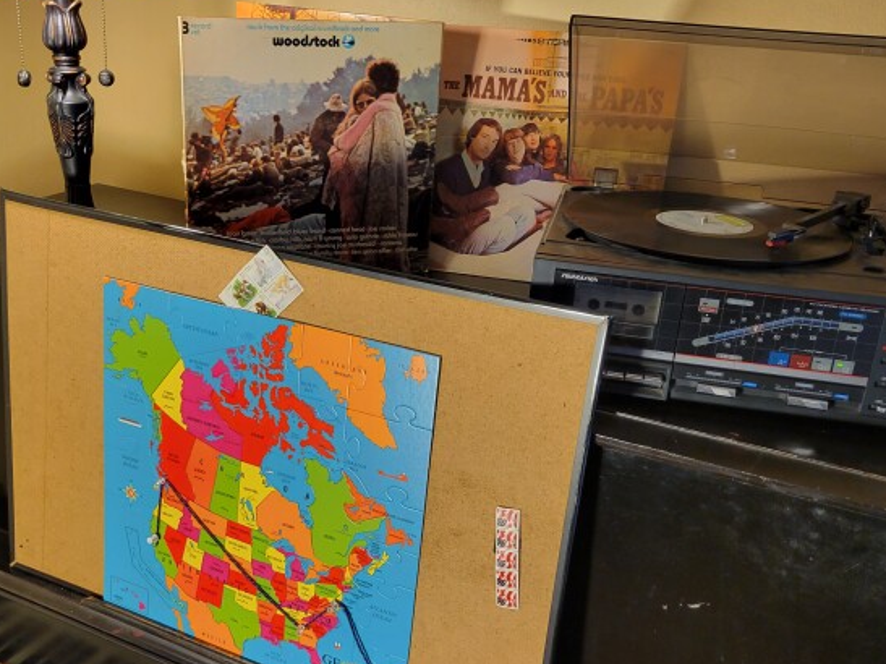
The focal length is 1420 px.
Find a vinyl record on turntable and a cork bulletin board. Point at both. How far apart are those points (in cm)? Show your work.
Vinyl record on turntable: at (695, 227), depth ≈ 144.1 cm
Cork bulletin board: at (454, 485), depth ≈ 140.6 cm
Gap in the image plane ≈ 35.9 cm
Depth gap = 144.1 - 140.6 = 3.5 cm
Straight-line distance = sqrt(gap in the image plane^2 + depth gap^2) = sqrt(35.9^2 + 3.5^2) = 36.1 cm
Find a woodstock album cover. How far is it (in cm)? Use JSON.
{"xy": [313, 135], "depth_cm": 158.3}
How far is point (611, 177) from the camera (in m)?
1.613
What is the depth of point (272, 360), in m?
1.471
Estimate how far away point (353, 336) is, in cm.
141.9
